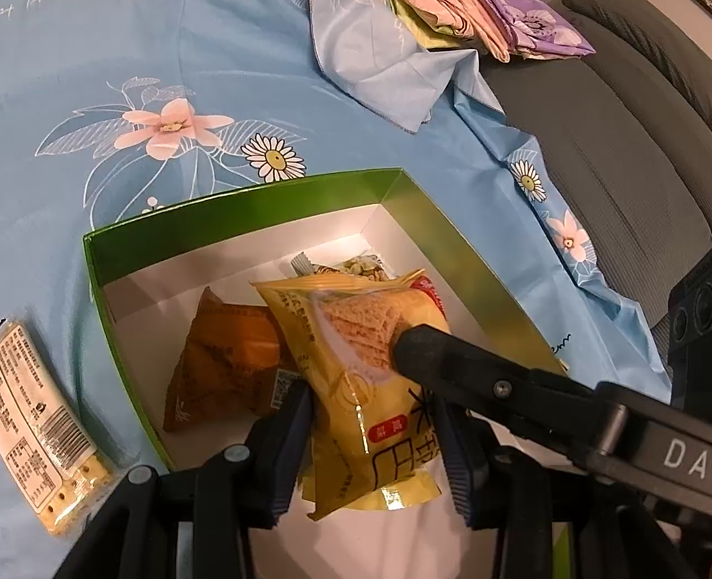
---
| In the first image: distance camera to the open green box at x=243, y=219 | 16.8 cm |
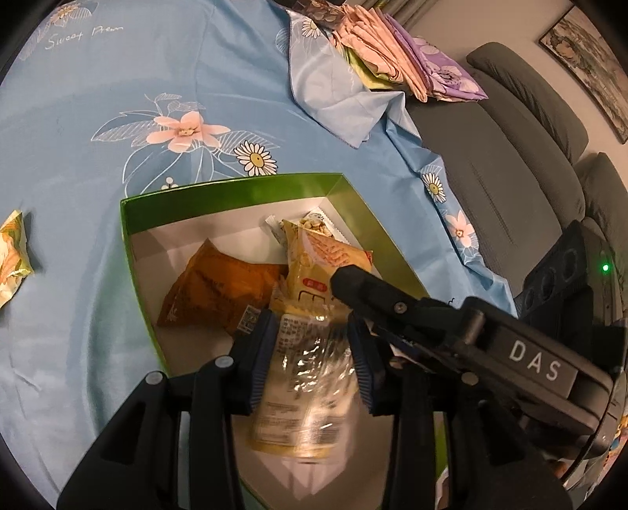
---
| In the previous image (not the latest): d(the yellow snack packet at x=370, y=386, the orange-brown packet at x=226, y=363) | 6.3 cm |
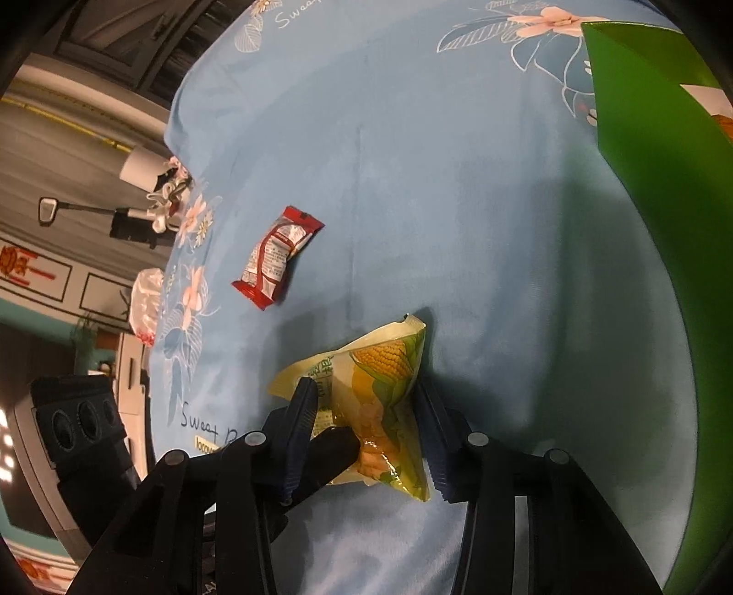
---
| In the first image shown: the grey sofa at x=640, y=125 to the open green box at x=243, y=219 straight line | 77.9 cm |
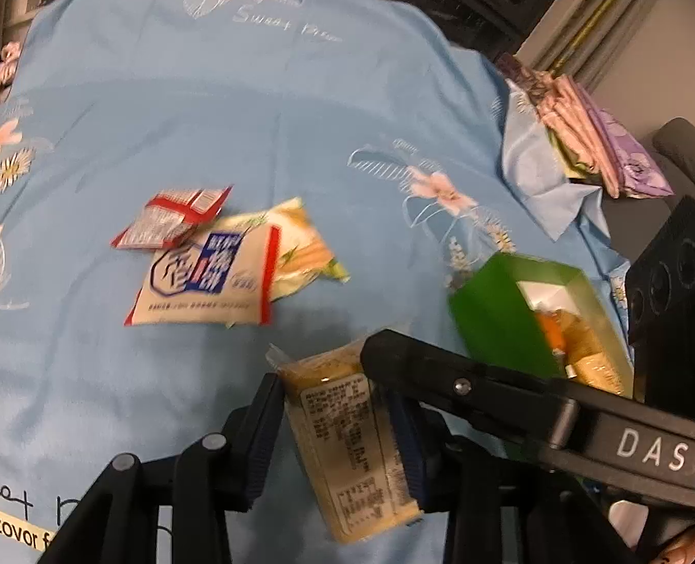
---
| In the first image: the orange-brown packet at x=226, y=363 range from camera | 12.8 cm |
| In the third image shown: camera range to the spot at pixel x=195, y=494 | 5.8 cm |
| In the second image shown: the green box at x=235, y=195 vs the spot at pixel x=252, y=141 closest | The green box at x=235, y=195 |
